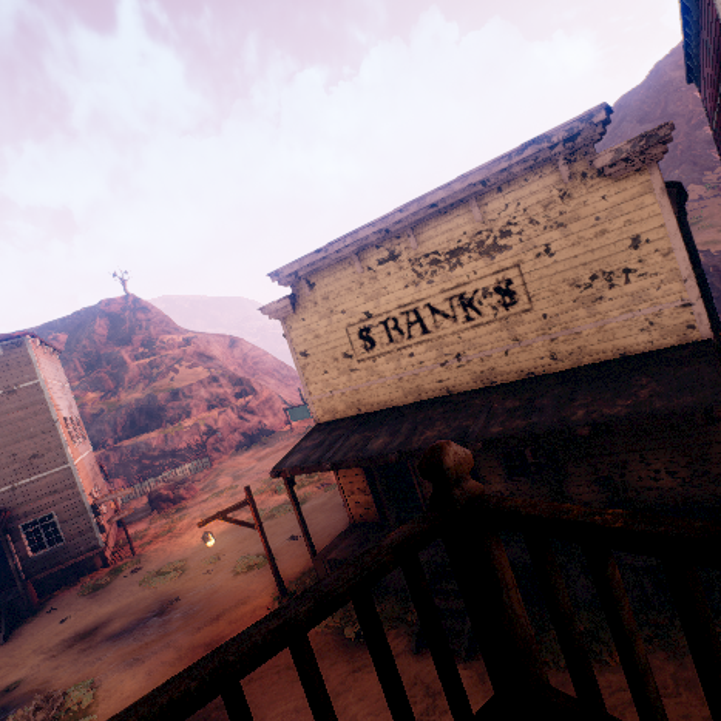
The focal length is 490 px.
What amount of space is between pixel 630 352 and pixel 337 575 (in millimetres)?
10116

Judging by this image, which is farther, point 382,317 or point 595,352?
point 382,317

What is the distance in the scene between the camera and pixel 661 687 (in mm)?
7567

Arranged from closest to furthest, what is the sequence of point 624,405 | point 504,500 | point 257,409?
point 504,500, point 624,405, point 257,409

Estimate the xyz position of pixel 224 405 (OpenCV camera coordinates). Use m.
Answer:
(-12.74, 4.15, 45.97)

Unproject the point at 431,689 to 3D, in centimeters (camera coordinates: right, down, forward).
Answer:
(127, 590, 902)

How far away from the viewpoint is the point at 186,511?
90.2ft

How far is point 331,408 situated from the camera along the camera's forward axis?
14.7 m

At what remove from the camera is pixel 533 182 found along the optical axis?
10.2 m

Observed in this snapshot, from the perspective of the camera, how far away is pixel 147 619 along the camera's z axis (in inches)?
621

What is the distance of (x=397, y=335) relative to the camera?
12.8 metres

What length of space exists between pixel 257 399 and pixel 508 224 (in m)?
39.4

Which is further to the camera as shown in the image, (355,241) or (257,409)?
(257,409)

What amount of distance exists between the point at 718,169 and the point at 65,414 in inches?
1901

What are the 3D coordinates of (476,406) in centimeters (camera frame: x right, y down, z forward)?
(256, 102, 1105)

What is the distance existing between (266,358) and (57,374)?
140 ft

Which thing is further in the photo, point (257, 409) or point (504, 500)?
point (257, 409)

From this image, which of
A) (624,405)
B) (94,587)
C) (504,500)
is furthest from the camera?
(94,587)

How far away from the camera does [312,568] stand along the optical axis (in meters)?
15.4

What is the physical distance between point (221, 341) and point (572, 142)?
60362 millimetres

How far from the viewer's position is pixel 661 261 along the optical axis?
30.6 ft

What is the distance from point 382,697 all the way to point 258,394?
40154 millimetres

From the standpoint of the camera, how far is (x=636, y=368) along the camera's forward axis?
9.41m
